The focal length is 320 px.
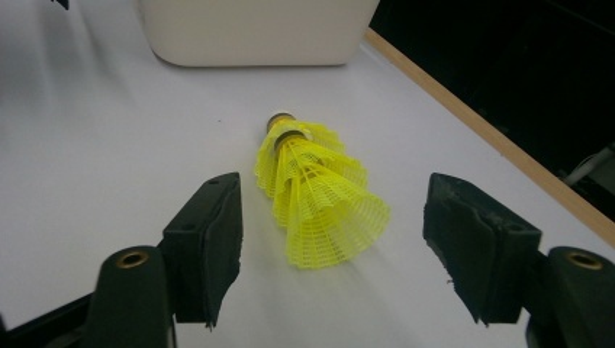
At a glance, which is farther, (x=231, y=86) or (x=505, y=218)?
(x=231, y=86)

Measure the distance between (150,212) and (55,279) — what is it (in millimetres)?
56

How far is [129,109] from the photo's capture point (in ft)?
0.815

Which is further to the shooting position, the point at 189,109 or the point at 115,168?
the point at 189,109

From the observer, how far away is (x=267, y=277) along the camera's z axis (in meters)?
0.187

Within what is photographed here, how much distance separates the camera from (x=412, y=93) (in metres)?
0.412

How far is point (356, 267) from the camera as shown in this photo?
0.209 metres

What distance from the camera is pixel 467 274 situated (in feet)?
0.258

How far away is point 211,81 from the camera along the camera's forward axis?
30.4 centimetres

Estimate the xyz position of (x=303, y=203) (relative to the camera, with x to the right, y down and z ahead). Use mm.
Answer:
(-2, 17, 178)

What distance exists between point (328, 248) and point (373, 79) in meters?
0.273

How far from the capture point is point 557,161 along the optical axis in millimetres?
1415

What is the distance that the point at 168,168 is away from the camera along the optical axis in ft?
0.724

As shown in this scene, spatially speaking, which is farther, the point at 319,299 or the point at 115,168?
the point at 115,168

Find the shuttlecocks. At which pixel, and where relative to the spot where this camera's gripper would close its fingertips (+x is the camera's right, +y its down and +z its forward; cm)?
[319, 196], offset (-0.2, 0.6, 6.6)

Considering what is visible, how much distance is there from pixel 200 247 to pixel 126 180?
0.169m

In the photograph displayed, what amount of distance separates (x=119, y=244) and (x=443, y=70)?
1523 mm

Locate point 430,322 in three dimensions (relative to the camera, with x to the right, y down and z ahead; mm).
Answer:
(78, 94, 198)
